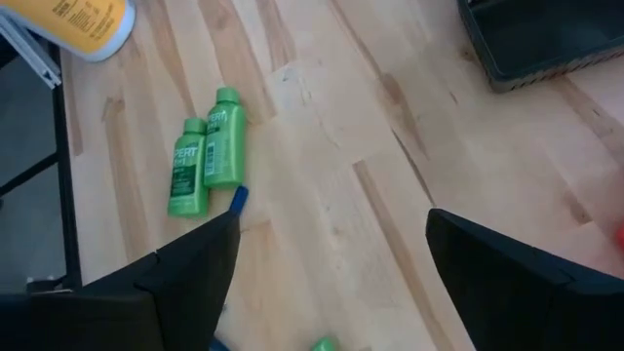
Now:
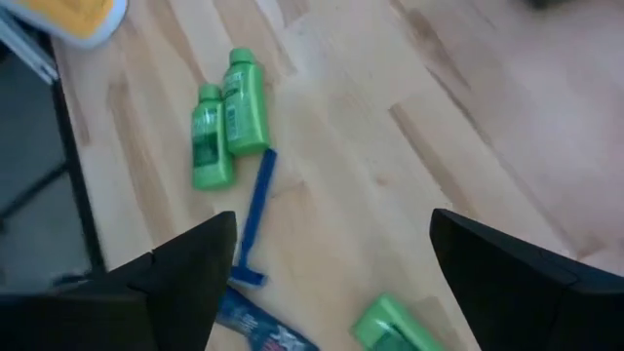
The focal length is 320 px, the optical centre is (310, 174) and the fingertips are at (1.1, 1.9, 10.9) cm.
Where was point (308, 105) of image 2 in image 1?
[283, 150]
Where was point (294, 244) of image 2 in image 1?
[253, 279]
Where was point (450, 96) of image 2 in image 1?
[410, 161]
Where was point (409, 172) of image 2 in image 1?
[364, 226]
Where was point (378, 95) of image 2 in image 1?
[346, 149]
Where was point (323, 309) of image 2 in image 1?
[270, 345]
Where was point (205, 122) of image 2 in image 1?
[186, 154]
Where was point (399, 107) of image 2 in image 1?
[363, 164]
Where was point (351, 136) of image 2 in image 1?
[316, 184]
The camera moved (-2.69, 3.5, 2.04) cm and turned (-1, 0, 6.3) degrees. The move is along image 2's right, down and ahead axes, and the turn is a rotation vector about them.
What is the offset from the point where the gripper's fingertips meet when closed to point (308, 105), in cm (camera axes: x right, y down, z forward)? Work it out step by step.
Match in image 1: (283, 150)
Lens distortion: small
With the camera's turn undone = (283, 150) rotated by (1, 0, -6.3) degrees = (280, 148)
Parallax in y = 148 - 105 = 43 px
Pixels from centre = 148 - 174 = -26 px
Depth = (focal length * move down - pixels from centre * move ahead) / parallax = (320 * 3.5 - (-26) * 2.04) / 43 = (1120 - (-53.04)) / 43 = 1173.04 / 43 = 27.3 cm
Right of the camera = (x - centre x) * depth / focal length = (308 - 310) * 27.3 / 320 = -0.2 cm
Down from the camera = (y - centre y) * depth / focal length = (105 - 174) * 27.3 / 320 = -5.9 cm
Offset = (right, down, depth) - fingertips = (-0.2, -5.9, 27.3) - (1.1, 1.9, 10.9) = (-1.3, -7.8, 16.4) cm
If I closed now, would that point be between the fingertips? no
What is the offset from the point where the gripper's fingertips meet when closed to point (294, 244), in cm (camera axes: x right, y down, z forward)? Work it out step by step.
Match in image 1: (253, 279)
Lens distortion: small
With the camera's turn undone = (253, 279) rotated by (1, 0, -6.3) degrees = (265, 278)
Parallax in y = 278 - 244 = 34 px
Pixels from centre = 278 - 174 = 104 px
Depth = (focal length * move down - pixels from centre * move ahead) / parallax = (320 * 3.5 - 104 * 2.04) / 34 = (1120 - 212.16) / 34 = 907.84 / 34 = 26.7 cm
Right of the camera = (x - centre x) * depth / focal length = (294 - 310) * 26.7 / 320 = -1.3 cm
Down from the camera = (y - centre y) * depth / focal length = (244 - 174) * 26.7 / 320 = 5.8 cm
Offset = (right, down, depth) - fingertips = (-1.3, 5.8, 26.7) - (1.1, 1.9, 10.9) = (-2.4, 3.9, 15.8) cm
If I closed now, would that point be between the fingertips? no
